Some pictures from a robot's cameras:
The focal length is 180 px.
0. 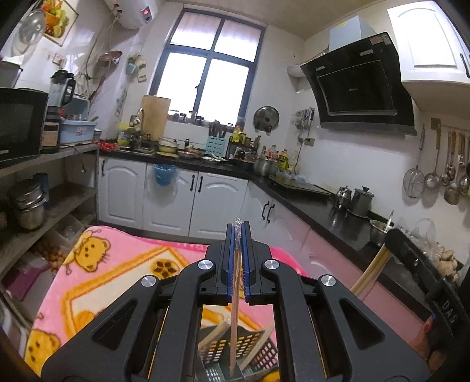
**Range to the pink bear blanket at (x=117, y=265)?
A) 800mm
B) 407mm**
B

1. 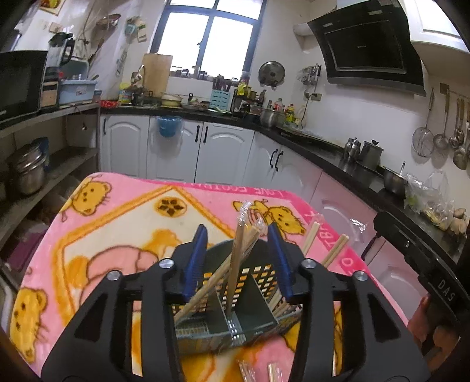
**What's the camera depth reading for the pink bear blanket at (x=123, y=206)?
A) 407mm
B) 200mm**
A

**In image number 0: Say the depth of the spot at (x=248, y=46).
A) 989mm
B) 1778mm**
B

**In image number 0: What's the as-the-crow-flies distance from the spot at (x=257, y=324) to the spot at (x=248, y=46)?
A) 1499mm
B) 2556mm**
B

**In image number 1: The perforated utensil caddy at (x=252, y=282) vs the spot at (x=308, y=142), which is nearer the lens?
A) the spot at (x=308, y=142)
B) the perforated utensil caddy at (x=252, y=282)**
B

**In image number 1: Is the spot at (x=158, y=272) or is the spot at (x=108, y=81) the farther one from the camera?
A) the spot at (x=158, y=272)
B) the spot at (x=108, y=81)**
B

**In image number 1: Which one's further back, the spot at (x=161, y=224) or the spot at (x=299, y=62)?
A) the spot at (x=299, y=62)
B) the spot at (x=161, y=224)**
A

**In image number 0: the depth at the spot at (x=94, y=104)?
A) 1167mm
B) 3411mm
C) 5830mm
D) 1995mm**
A

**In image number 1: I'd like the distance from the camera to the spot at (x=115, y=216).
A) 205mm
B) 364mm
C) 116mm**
B

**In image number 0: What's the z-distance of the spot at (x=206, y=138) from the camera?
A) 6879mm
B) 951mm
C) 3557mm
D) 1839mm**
D

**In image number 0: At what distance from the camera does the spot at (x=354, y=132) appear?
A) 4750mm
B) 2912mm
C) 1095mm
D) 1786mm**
C

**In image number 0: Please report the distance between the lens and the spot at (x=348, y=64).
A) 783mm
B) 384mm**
A

